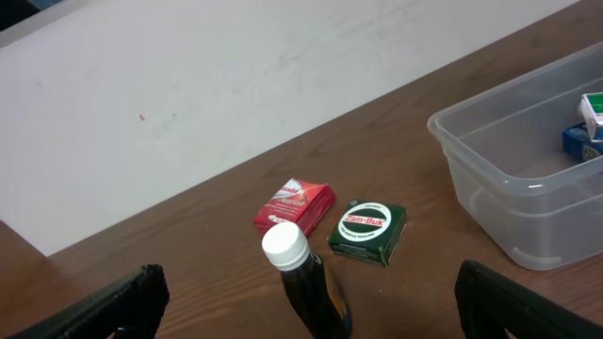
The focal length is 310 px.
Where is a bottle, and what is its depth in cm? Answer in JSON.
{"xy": [317, 301], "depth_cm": 22.3}
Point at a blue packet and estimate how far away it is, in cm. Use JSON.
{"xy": [585, 150], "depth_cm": 27.9}
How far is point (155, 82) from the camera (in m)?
0.560
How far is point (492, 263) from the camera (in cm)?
25.7
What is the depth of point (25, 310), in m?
0.522
